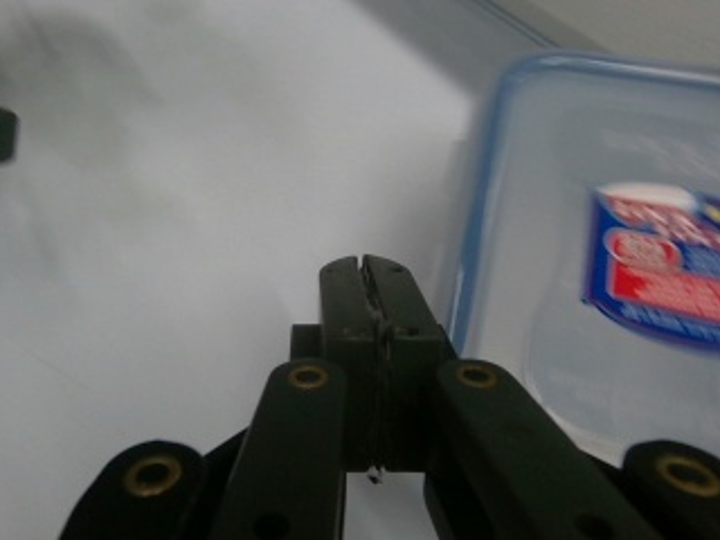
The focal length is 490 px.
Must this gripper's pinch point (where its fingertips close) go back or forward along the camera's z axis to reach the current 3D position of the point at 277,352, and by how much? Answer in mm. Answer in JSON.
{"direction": "forward", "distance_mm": 36}

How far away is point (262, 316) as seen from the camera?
155 millimetres

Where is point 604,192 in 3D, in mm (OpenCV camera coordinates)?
(85, -27, 179)

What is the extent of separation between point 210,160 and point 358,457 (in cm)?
14.1

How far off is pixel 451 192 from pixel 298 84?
83 mm

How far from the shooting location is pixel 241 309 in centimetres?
15.6

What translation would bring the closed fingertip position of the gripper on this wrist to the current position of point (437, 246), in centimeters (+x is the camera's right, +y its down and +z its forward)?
(2.7, -1.7, 5.6)

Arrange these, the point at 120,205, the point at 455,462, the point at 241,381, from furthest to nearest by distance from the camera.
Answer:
the point at 120,205 → the point at 241,381 → the point at 455,462

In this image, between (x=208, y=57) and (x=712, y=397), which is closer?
(x=712, y=397)

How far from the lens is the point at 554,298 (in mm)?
159

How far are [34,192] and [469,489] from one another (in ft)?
0.618

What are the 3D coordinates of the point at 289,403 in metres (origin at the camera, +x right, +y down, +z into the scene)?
(-0.010, 0.018, 0.065)

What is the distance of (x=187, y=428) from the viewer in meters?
0.138

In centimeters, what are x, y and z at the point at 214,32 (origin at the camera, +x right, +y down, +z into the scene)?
(-6.8, -11.1, 22.3)

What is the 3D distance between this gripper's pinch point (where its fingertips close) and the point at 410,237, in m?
0.063

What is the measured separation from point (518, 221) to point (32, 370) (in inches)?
6.57

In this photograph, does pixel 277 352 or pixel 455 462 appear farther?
pixel 277 352

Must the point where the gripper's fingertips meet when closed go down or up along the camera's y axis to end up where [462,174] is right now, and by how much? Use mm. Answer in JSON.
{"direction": "up", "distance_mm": 44}

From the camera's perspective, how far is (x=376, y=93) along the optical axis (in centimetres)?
20.4

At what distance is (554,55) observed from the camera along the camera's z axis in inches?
8.28

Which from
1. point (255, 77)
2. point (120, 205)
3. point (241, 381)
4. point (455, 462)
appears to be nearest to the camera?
point (455, 462)

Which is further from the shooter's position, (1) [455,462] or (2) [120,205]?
(2) [120,205]

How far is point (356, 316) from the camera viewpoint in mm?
86

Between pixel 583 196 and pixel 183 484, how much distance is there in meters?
0.166

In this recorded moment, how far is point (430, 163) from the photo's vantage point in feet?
0.610

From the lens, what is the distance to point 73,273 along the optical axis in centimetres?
16.1

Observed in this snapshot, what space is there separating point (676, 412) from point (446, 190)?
0.096 m
